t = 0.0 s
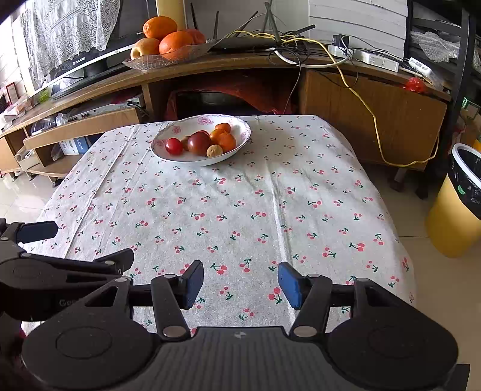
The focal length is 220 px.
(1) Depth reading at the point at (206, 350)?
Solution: 46 millimetres
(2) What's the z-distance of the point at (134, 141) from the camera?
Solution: 445 millimetres
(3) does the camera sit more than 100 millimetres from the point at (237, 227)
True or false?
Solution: True
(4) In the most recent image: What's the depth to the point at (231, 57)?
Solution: 431 millimetres
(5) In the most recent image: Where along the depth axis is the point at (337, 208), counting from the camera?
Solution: 276 millimetres
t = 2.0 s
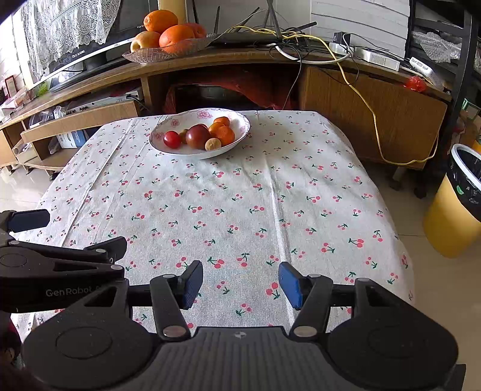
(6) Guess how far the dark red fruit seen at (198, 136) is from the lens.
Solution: 346 millimetres
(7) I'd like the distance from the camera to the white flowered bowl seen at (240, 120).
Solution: 398 millimetres
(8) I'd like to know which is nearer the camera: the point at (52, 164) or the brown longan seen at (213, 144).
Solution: The brown longan seen at (213, 144)
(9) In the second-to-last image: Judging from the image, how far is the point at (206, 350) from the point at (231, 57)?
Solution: 552 millimetres
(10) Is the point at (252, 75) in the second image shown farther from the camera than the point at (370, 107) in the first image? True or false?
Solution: True
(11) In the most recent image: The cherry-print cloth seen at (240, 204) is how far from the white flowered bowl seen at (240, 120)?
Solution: 196 millimetres
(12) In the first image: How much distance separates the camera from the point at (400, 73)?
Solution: 423 millimetres
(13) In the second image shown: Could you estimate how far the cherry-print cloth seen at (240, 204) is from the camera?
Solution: 289 millimetres
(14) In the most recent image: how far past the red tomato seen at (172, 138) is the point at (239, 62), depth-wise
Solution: 70 millimetres
